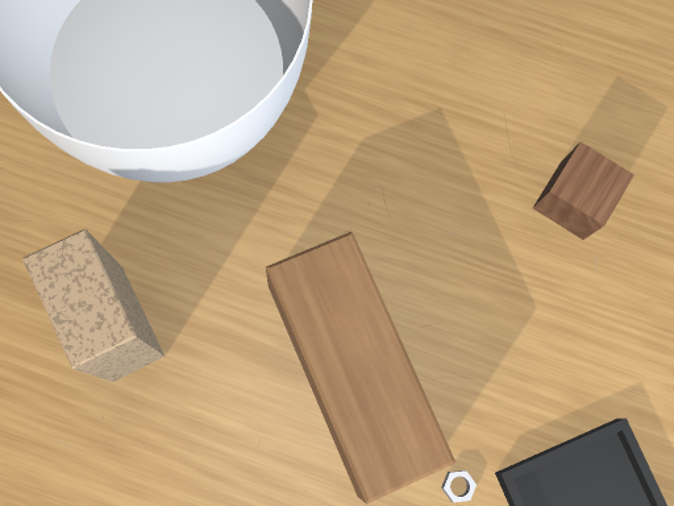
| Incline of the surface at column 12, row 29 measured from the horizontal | 81 degrees |
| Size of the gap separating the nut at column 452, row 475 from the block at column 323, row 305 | 7 mm |
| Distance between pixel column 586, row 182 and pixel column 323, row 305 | 136 mm |
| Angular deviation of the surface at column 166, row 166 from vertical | 4 degrees |
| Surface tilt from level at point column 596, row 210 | 1 degree |
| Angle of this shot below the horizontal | 77 degrees |
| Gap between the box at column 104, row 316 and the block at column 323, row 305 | 55 mm |
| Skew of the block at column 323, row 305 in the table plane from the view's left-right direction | 66 degrees |
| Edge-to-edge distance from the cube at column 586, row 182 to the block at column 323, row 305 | 93 mm |
